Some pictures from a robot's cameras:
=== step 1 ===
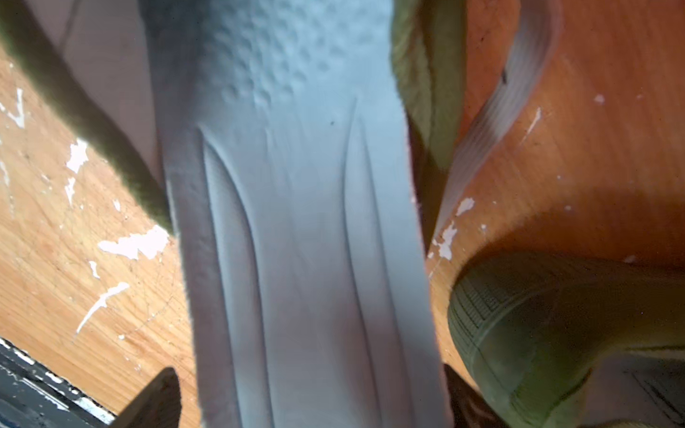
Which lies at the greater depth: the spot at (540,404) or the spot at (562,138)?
The spot at (562,138)

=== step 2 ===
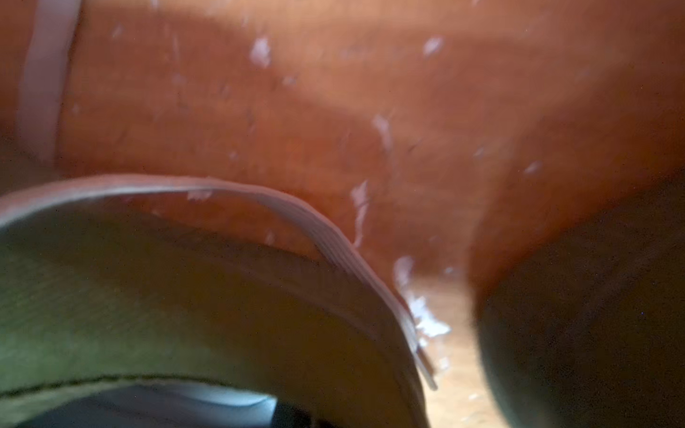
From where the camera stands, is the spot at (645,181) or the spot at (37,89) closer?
The spot at (37,89)

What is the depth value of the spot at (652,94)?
104 mm

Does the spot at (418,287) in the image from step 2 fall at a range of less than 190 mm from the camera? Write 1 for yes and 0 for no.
1

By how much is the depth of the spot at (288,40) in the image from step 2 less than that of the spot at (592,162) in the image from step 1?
66 mm

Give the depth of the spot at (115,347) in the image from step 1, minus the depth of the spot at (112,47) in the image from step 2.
93 mm

